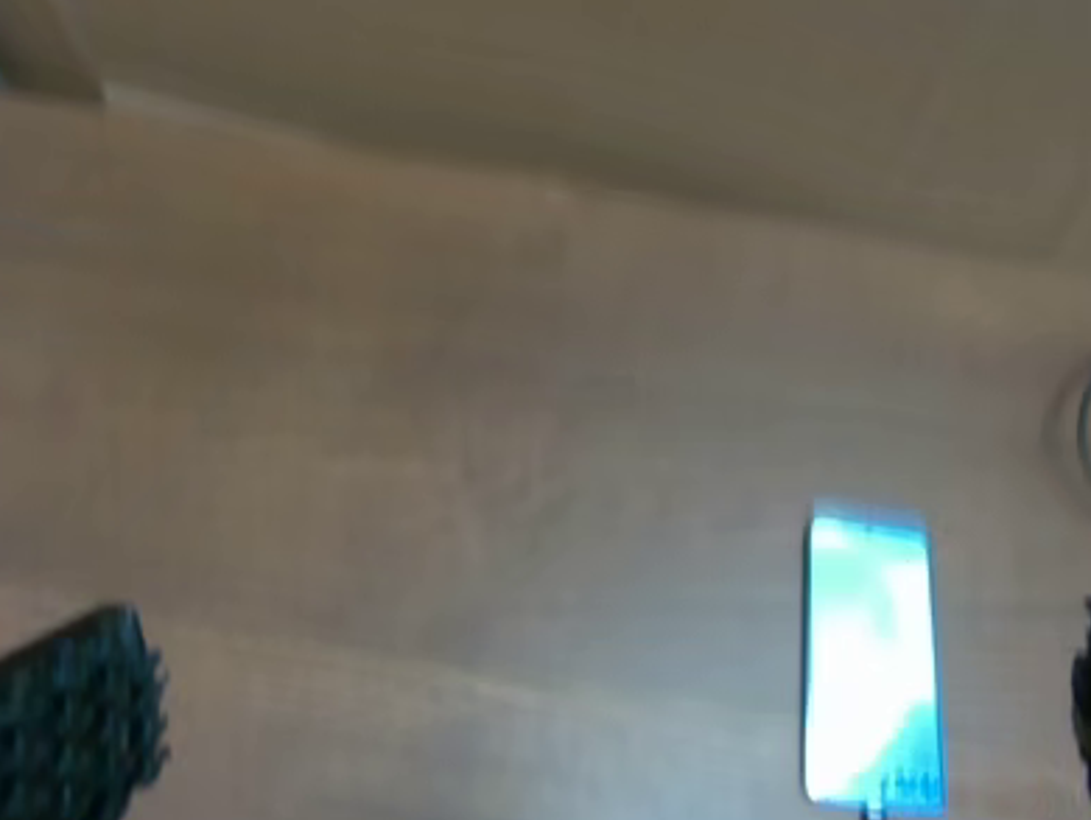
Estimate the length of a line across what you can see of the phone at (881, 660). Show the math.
Actual span ~ 7.5 cm
Edge pixels: (807, 660), (935, 660)
Span in the image = 935 - 807 = 128 px
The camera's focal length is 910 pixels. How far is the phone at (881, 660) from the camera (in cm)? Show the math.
Depth = focal length * actual span / span in the image = 910 * 7.5 / 128 = 53.3 cm
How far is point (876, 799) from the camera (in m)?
0.483
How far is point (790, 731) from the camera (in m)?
0.502
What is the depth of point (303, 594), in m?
0.523
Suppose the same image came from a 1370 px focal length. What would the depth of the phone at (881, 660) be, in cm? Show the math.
Depth = focal length * actual span / span in the image = 1370 * 7.5 / 128 = 80.3 cm
